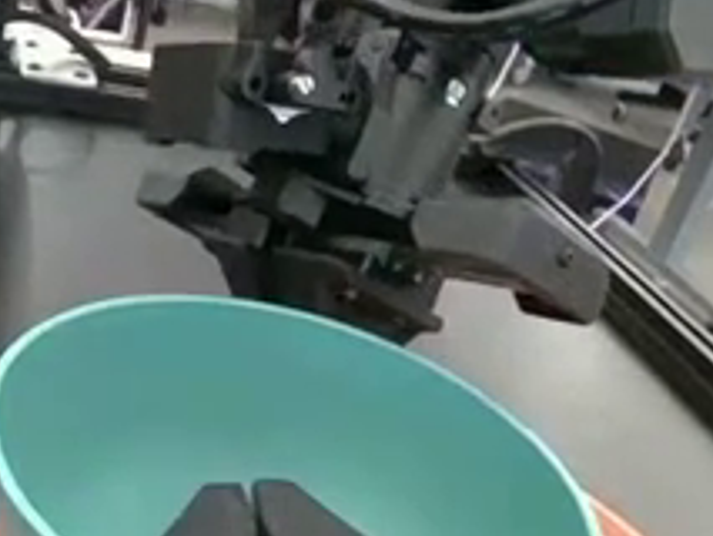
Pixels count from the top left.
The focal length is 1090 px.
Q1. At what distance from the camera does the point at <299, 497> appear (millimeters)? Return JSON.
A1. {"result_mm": 101}

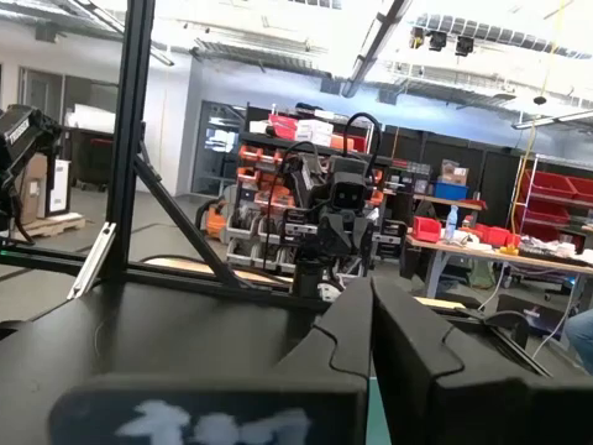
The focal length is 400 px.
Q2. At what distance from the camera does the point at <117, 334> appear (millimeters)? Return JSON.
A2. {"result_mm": 550}

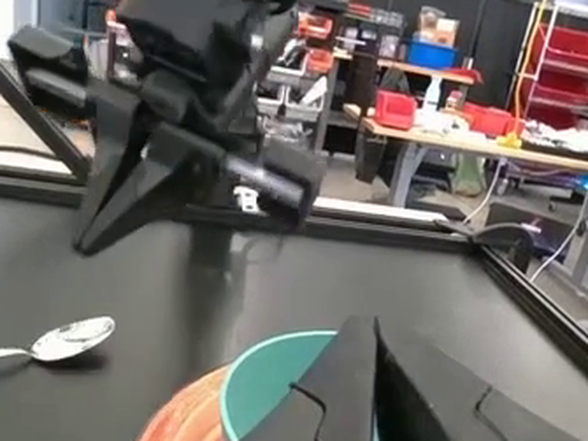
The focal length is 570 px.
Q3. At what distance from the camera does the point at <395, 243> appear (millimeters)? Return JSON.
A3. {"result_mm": 756}

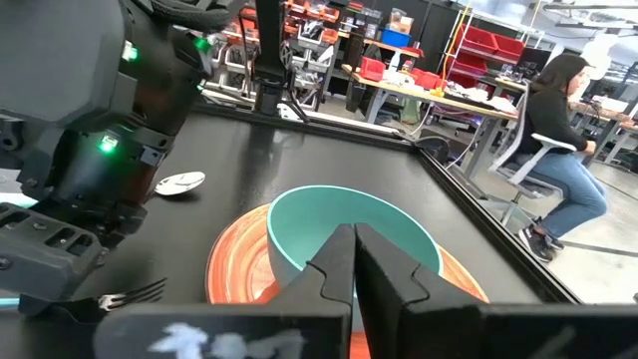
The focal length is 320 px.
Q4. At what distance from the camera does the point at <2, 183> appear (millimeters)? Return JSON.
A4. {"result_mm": 327}

